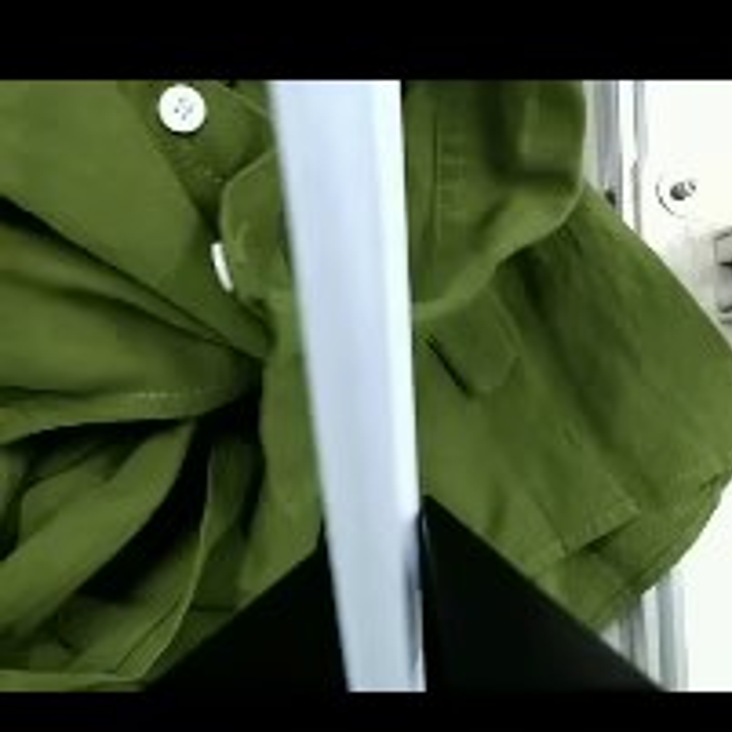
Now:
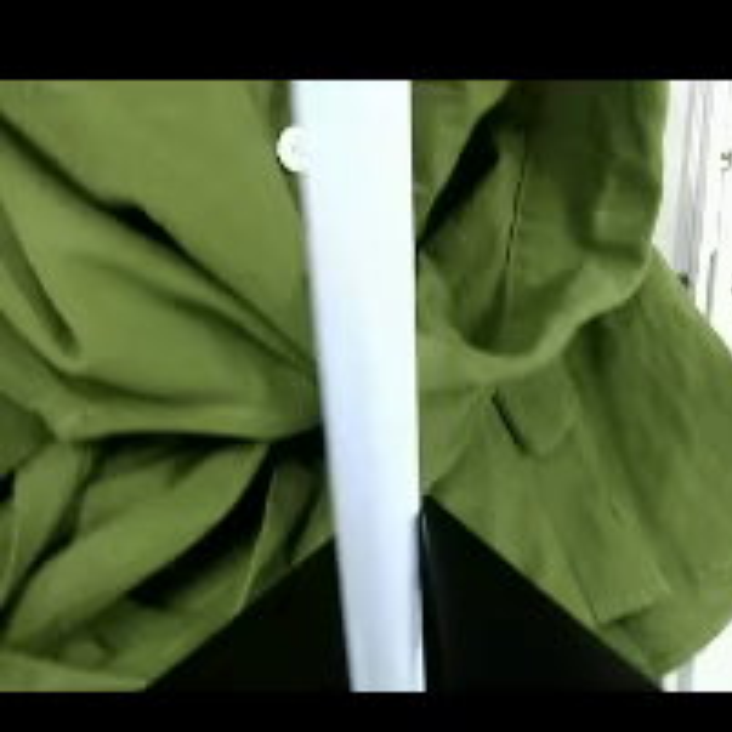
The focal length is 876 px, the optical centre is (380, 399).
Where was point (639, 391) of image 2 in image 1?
[578, 315]
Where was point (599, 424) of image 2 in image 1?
[542, 354]
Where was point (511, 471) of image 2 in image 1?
[459, 414]
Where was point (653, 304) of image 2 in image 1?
[580, 226]
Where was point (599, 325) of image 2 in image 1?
[530, 255]
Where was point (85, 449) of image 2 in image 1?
[13, 453]
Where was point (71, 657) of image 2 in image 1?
[34, 661]
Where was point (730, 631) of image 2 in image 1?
[705, 541]
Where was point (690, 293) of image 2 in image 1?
[617, 209]
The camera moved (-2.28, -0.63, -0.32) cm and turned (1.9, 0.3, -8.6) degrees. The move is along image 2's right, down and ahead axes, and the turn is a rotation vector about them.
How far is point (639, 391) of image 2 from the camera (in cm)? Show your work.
Match in image 1: (578, 315)
Lens distortion: small
With the camera's turn undone = (578, 315) rotated by (-1.9, -0.3, 8.6) degrees = (581, 374)
Parallax in x = 581 - 639 = -58 px
Pixels from centre = 581 - 380 = 201 px
Depth = (focal length · move right - pixels from centre · move ahead) / parallax = (876 · (-2.28) - 201 · (-0.32)) / (-58) = (-1997.28 - (-64.32)) / (-58) = -1932.96 / (-58) = 33.3 cm
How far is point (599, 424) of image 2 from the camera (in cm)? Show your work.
Match in image 1: (542, 354)
Lens distortion: small
With the camera's turn undone = (542, 354) rotated by (-1.9, -0.3, 8.6) degrees = (540, 407)
Parallax in x = 540 - 599 = -59 px
Pixels from centre = 540 - 380 = 160 px
Depth = (focal length · move right - pixels from centre · move ahead) / parallax = (876 · (-2.28) - 160 · (-0.32)) / (-59) = (-1997.28 - (-51.2)) / (-59) = -1946.08 / (-59) = 33.0 cm
